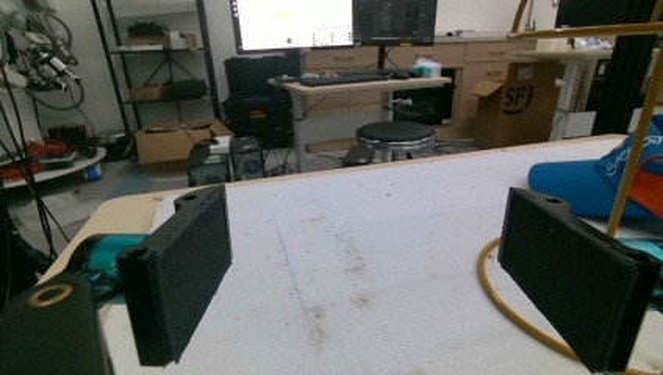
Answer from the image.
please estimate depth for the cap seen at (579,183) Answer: The cap seen at (579,183) appears at a camera distance of 35.9 cm.
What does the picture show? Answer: A gripper's two black fingers are open above a mostly bare white table in a cluttered workshop or lab.
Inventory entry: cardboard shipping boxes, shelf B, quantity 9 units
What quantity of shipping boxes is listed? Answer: 9 units
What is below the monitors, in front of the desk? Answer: A round black stool
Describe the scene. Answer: Two black gripper fingers reach over a white tabletop with some dirty smudges, and a blue cap lies at the right side near a thin yellow-brown stand. Behind the table is a cluttered room with a desk holding monitors, a round stool, cardboard boxes and a metal shelf.
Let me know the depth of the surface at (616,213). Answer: The depth of the surface at (616,213) is 22.6 cm.
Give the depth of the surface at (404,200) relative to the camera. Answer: Seen from the camera, the surface at (404,200) lies at a depth of 40.8 cm.
